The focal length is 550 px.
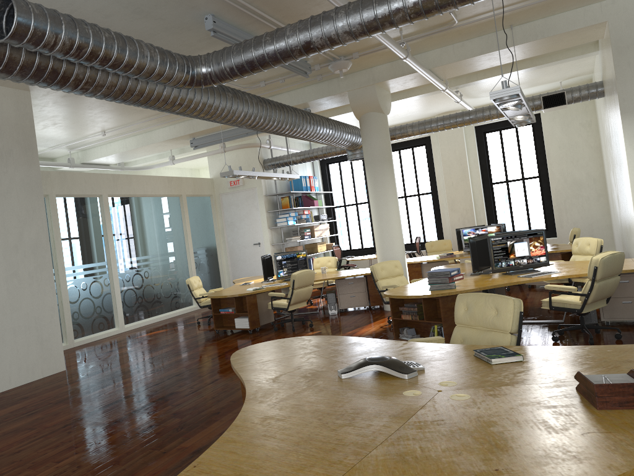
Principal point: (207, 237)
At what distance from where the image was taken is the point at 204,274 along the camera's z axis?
14943 millimetres

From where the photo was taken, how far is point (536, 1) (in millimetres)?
7557

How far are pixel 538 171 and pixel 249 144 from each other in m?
7.84

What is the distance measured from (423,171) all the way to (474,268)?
618 inches

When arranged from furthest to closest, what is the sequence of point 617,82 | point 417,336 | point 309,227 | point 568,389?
point 309,227
point 617,82
point 417,336
point 568,389

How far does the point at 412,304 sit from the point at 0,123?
6.36 meters

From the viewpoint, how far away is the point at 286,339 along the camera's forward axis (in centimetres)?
500

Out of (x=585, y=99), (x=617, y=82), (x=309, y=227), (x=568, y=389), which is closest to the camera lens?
(x=568, y=389)

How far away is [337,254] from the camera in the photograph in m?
15.7

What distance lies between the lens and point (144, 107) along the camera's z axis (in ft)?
20.7

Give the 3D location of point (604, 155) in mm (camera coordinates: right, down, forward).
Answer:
(9133, -1900, 12622)

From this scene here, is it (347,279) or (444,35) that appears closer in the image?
(444,35)

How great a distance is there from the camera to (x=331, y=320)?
10.0 meters

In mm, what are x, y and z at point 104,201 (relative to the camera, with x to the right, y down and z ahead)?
(-2246, -804, 11976)

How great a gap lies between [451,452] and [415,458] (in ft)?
0.50

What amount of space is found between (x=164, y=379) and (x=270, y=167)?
29.3 ft

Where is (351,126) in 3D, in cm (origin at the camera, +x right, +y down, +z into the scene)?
(301, -232, 1148)

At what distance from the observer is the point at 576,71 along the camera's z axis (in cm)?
1233

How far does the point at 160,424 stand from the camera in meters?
5.39

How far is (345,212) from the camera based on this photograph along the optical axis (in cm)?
1774

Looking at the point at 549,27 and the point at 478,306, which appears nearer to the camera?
the point at 478,306

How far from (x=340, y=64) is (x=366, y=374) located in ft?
21.8

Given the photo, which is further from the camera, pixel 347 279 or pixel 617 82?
pixel 347 279
